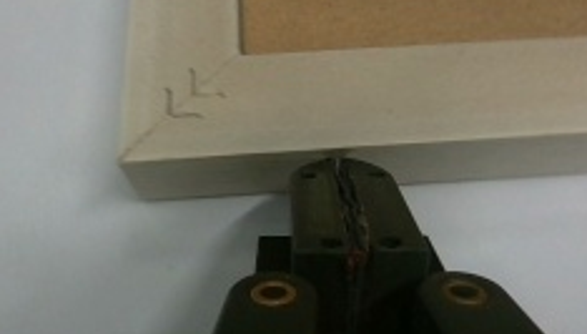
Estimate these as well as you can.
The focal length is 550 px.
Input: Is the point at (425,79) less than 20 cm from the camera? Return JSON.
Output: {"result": true}
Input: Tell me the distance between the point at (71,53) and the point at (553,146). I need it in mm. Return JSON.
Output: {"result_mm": 152}
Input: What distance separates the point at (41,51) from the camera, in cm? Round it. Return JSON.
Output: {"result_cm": 18}
